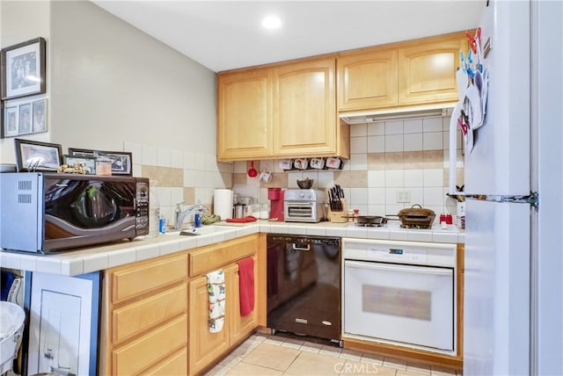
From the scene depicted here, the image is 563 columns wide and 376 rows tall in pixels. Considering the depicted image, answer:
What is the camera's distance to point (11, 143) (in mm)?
1832

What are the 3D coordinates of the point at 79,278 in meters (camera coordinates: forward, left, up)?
(1.45, 0.89, -0.40)

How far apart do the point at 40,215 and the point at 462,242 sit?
224cm

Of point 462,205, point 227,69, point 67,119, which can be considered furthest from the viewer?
point 227,69

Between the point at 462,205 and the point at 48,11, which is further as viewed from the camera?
the point at 462,205

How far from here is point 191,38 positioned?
2357 millimetres

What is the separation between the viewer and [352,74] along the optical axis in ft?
8.52

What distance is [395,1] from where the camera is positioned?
192 centimetres

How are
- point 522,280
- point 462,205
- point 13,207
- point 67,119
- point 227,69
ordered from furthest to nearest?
point 227,69 > point 462,205 > point 67,119 > point 13,207 > point 522,280

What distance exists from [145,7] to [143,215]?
1235 millimetres

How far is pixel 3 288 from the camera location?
1.72 metres

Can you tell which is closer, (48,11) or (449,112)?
(48,11)

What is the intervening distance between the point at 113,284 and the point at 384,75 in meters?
2.24

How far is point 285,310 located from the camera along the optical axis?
2.51m

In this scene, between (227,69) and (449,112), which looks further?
(227,69)

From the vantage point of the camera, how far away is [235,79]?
9.83 feet

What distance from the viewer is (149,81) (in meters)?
2.31

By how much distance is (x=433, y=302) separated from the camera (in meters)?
2.11

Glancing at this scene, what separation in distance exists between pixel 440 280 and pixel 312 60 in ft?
6.27

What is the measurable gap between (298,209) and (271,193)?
309 mm

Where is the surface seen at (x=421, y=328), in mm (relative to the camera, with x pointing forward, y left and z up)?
(2148, -914, -914)

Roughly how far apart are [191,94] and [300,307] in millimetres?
1911

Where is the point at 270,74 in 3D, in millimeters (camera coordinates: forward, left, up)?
(2869, 96, 991)
